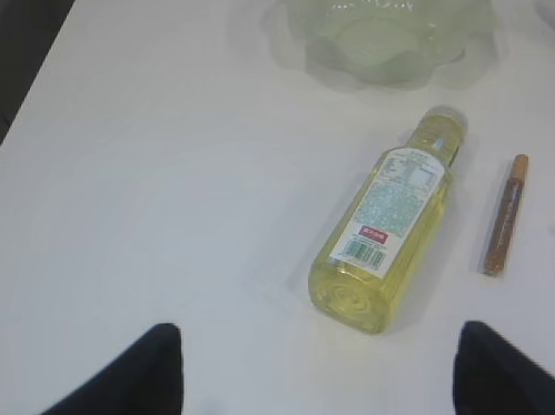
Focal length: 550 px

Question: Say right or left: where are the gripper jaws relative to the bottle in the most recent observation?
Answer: Left

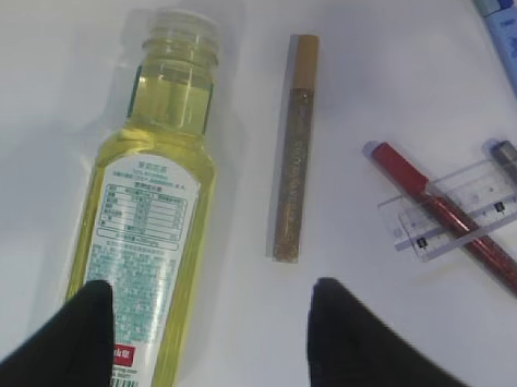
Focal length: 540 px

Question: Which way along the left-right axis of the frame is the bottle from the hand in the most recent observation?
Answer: Left

